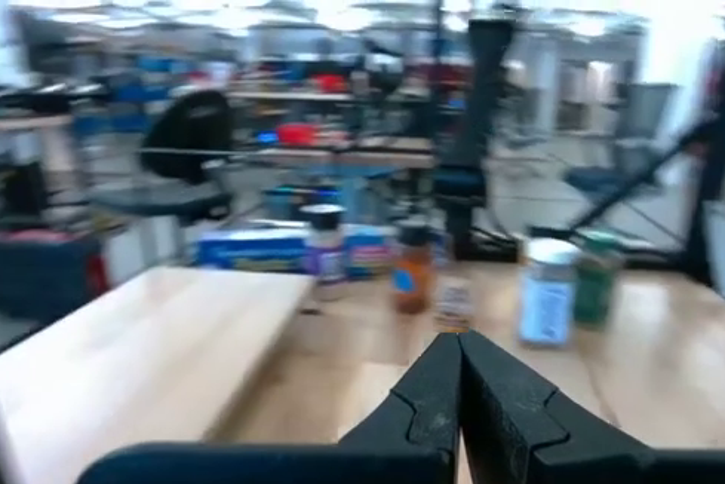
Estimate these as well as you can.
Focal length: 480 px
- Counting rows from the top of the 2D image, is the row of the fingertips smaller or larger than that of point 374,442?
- smaller
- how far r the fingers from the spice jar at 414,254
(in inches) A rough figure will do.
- approximately 17 inches
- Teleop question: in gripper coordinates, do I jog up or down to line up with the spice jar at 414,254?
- down
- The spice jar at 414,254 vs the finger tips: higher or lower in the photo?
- higher
